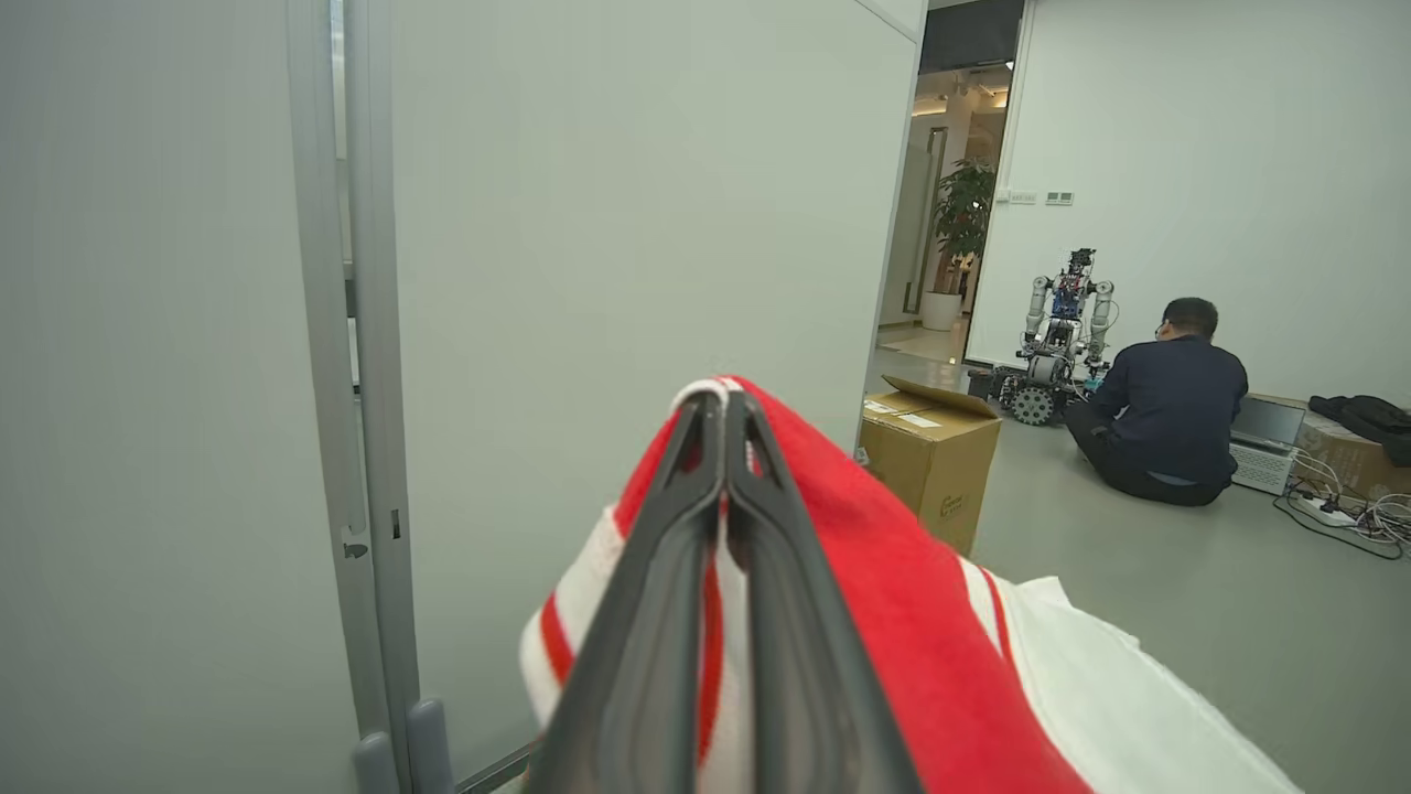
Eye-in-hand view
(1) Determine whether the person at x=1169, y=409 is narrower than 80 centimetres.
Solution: yes
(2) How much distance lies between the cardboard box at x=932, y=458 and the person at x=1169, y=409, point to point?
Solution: Roughly 115 centimetres.
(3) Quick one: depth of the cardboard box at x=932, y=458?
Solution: The camera is 104 centimetres from the cardboard box at x=932, y=458.
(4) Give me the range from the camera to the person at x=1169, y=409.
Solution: Somewhere near 162 centimetres.
